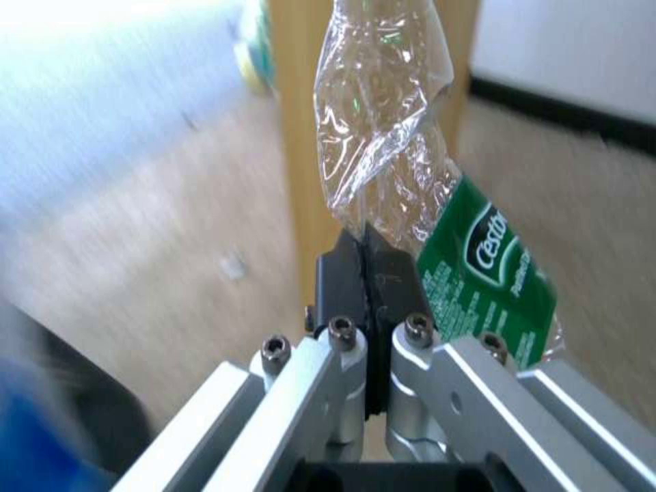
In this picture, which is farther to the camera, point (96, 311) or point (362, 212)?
point (96, 311)

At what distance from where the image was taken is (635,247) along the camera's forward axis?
1.589ft

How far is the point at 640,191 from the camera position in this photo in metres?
0.552

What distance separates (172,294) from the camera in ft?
1.458

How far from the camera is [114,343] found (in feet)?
1.334

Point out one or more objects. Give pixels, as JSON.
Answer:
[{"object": "green label", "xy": [447, 277]}]

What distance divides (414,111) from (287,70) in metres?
0.133

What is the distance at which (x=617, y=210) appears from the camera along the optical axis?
53.3cm

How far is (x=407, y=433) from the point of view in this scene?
96 mm

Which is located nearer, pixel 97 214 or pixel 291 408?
pixel 291 408

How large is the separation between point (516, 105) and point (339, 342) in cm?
80.8

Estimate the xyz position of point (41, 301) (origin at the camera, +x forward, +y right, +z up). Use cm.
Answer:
(44.9, -39.8, -5.7)

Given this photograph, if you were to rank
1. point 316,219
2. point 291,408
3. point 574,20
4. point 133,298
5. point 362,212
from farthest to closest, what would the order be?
point 574,20 → point 133,298 → point 316,219 → point 362,212 → point 291,408

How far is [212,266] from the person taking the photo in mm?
469

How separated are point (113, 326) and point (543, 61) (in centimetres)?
85.1

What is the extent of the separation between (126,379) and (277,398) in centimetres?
39.4

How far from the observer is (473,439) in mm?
73

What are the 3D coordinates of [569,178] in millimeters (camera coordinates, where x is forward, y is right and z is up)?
(585, 428, 90)
